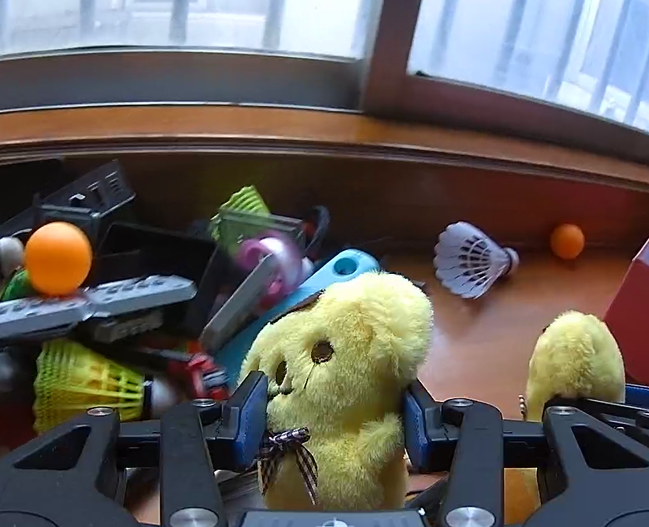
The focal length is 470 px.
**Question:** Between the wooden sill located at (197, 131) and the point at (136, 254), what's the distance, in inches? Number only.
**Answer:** 5.4

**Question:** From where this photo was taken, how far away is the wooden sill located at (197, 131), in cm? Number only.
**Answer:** 36.7

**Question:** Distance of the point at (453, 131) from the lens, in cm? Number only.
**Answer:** 48.8

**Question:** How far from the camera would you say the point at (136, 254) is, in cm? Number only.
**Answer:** 27.7

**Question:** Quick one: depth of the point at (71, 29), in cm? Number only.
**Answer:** 46.7

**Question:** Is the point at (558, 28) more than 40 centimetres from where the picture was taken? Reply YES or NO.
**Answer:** YES.

